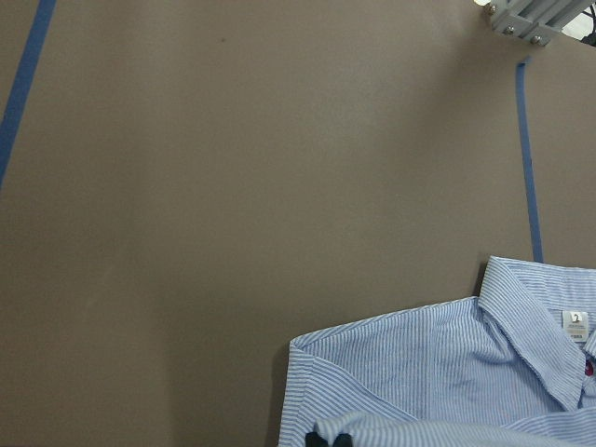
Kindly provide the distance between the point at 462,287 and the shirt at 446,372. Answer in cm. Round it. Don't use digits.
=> seven centimetres
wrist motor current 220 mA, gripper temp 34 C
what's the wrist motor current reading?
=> 220 mA
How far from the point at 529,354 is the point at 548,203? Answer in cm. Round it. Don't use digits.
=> fourteen centimetres
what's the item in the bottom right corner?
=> A light blue striped shirt
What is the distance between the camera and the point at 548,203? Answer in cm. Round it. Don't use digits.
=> thirty-eight centimetres
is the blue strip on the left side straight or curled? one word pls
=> Straight
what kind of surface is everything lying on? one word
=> Table
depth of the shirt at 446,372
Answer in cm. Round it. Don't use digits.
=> thirty centimetres
